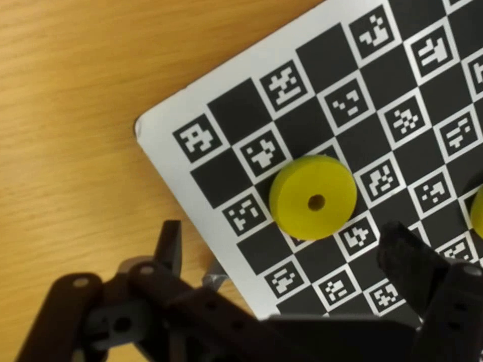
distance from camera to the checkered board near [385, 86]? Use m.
That's 0.152 m.
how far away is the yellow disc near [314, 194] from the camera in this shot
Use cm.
I'd estimate 15.2 cm.
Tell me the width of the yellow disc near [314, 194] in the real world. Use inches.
Approximately 1.4 in.
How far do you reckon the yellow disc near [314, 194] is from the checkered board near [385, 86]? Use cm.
Straight line: 5.4 cm.
